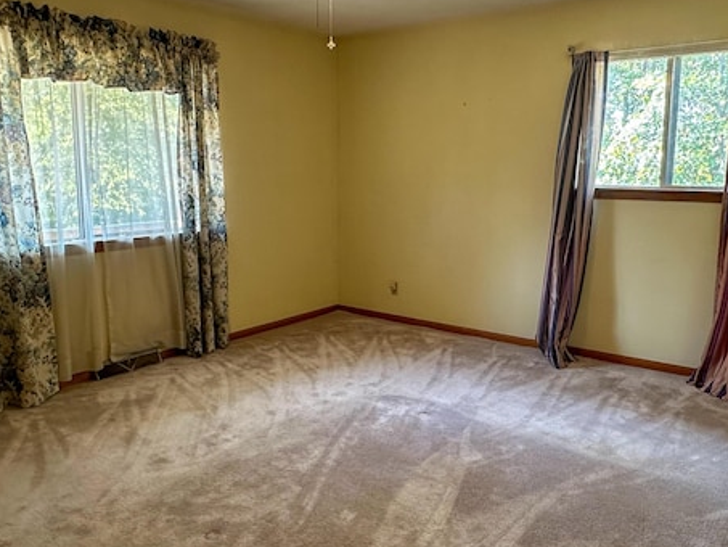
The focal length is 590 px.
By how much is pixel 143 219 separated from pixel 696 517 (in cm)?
350

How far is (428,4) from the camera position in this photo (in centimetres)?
401

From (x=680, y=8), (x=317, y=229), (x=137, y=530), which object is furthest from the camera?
(x=317, y=229)

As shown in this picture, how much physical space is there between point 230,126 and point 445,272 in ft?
6.78

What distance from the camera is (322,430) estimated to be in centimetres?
311

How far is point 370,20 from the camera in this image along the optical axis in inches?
178

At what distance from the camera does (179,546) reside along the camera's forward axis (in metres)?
2.18

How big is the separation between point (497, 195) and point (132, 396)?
2.88 meters

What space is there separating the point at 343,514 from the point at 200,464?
786 mm

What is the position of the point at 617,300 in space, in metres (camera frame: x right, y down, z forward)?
(1.75, 0.18, 4.03)

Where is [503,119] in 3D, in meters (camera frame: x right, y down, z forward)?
(1.05, -1.15, 4.35)

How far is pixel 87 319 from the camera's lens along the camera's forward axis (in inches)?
149

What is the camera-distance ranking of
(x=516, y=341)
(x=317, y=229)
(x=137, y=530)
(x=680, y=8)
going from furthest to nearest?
(x=317, y=229) → (x=516, y=341) → (x=680, y=8) → (x=137, y=530)

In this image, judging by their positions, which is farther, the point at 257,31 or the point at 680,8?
the point at 257,31

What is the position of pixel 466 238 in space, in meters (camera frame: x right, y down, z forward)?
(0.83, -0.28, 4.71)

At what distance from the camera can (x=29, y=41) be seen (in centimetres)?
326

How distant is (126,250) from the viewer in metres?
3.93

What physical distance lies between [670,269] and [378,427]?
7.21 ft

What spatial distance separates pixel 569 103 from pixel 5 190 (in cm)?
346

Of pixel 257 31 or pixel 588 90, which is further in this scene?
pixel 257 31

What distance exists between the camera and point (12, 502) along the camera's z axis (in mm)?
2467

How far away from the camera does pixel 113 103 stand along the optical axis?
369 centimetres

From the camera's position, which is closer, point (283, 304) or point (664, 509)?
point (664, 509)
